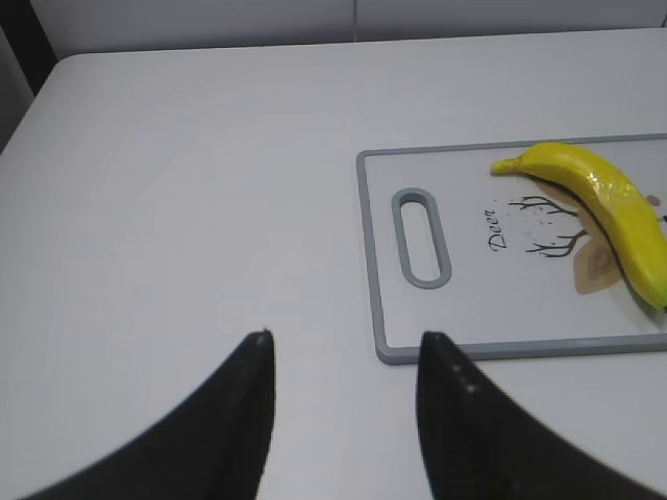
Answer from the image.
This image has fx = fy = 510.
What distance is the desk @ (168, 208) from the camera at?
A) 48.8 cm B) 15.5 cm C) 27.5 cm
A) 48.8 cm
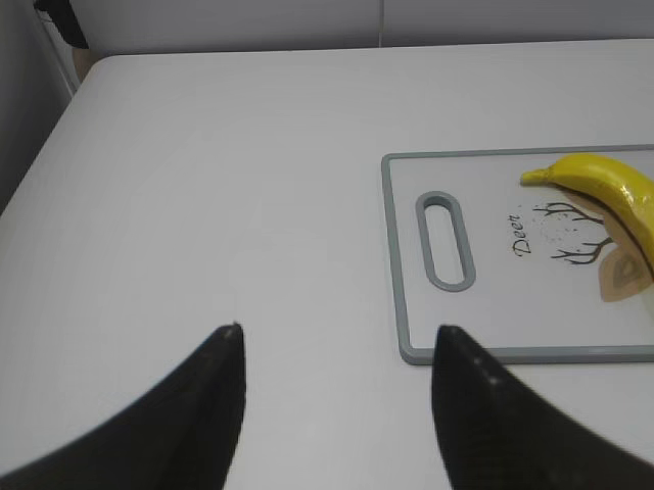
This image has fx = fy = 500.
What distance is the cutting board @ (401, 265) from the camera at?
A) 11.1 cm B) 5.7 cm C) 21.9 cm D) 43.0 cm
D) 43.0 cm
